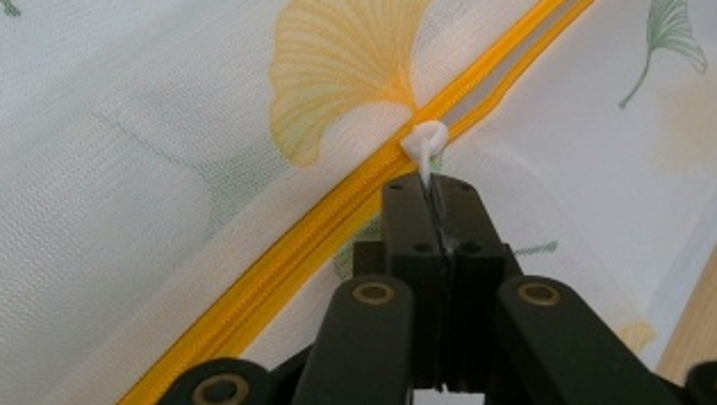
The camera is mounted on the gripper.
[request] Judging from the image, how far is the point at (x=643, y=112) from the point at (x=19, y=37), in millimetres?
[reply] 194
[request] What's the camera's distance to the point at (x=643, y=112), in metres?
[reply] 0.179
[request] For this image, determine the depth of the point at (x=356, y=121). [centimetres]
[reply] 13.6
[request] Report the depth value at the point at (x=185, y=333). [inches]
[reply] 4.0
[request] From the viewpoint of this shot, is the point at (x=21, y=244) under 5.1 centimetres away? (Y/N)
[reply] N
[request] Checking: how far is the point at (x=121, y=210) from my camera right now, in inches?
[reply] 4.6
